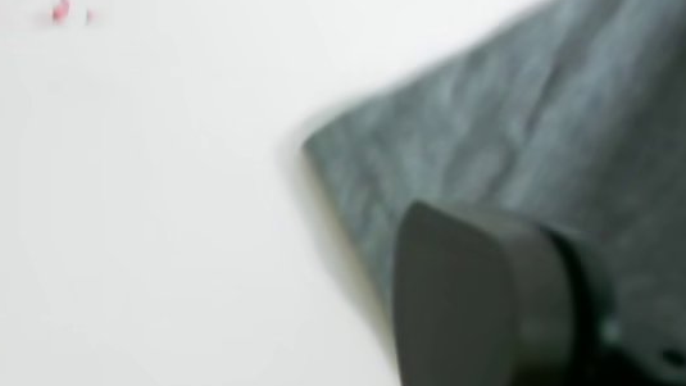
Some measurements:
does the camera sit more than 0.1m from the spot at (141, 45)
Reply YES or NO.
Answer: YES
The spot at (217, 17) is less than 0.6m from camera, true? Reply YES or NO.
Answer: YES
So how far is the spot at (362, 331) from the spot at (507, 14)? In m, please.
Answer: About 0.106m, straight-line.
